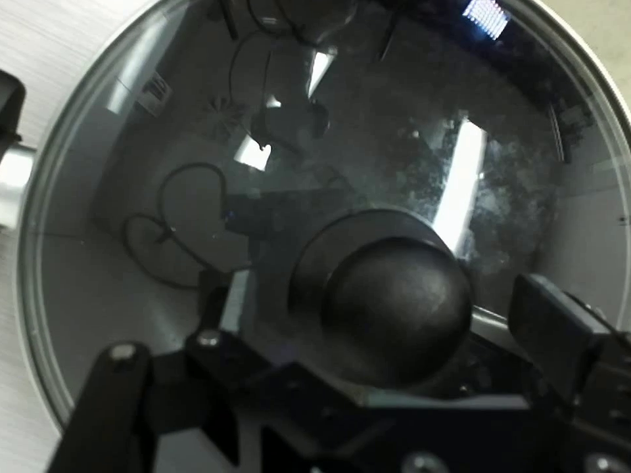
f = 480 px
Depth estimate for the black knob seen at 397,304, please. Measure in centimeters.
approx. 14.0 centimeters
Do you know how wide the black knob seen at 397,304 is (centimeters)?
approx. 4.5 centimeters
